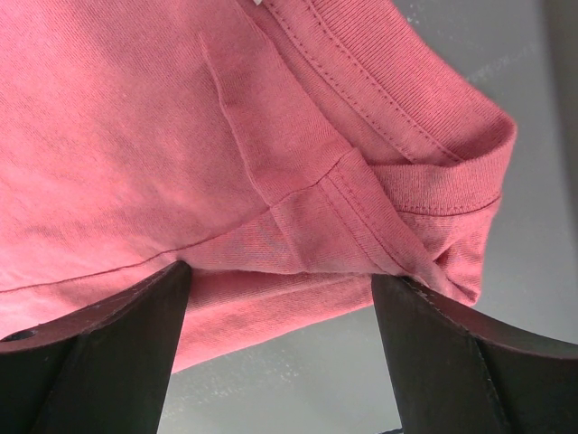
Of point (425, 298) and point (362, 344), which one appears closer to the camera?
point (425, 298)

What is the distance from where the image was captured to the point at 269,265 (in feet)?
0.44

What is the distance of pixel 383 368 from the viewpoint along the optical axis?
0.19 meters

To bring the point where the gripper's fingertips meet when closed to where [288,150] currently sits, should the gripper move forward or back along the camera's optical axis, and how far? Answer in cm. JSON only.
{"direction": "back", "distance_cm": 3.0}

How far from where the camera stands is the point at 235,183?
0.13 meters

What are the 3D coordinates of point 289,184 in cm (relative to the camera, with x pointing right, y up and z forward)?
(0.0, 1.2, 12.0)

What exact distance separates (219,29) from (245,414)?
203 millimetres

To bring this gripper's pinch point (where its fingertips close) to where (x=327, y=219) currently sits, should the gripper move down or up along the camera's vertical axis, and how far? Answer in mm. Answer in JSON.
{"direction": "up", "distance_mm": 20}

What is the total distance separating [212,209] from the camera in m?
0.13

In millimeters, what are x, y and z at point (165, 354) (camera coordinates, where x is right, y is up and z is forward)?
(-42, -45, 119)

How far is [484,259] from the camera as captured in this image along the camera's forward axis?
0.15 m

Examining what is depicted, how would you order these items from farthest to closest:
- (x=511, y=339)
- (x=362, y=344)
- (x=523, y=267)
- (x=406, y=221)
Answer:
(x=362, y=344) > (x=523, y=267) > (x=406, y=221) > (x=511, y=339)

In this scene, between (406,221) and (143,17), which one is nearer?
(143,17)

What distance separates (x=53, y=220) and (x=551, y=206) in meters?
0.19

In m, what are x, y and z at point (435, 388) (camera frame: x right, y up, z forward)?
(0.037, -0.042, 0.087)

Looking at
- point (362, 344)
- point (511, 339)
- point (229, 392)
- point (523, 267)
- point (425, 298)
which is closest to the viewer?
point (511, 339)

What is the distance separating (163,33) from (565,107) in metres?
0.13

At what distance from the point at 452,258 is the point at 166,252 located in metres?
0.11

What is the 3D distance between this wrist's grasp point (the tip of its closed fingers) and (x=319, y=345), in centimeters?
5.5

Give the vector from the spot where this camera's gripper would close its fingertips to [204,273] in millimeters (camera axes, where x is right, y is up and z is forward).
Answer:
(-32, -2, 0)

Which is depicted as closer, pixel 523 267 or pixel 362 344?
pixel 523 267

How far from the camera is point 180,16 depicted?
0.10 meters

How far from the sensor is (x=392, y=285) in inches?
4.82

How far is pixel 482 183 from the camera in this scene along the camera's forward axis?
0.12 meters

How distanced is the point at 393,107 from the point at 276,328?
10.6 centimetres

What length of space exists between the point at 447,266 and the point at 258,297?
7.5cm

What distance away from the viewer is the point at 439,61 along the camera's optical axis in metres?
0.11
